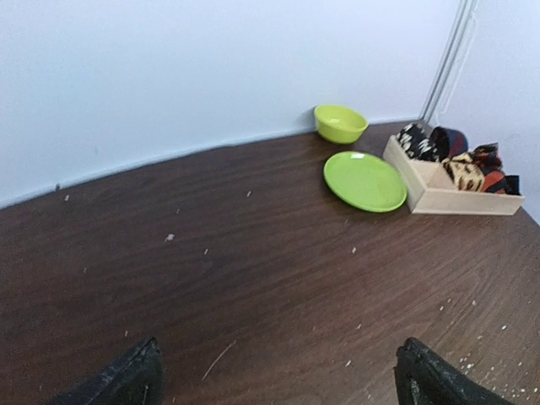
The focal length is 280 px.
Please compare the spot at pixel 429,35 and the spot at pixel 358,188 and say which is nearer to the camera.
The spot at pixel 358,188 is nearer the lens.
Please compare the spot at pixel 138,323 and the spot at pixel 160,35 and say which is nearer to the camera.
The spot at pixel 138,323 is nearer the lens.
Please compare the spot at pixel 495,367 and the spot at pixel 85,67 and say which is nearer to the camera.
The spot at pixel 495,367 is nearer the lens.
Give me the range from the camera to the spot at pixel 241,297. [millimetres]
Close to 319 millimetres.
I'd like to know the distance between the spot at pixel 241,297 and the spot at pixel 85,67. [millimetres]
The distance is about 396 millimetres.
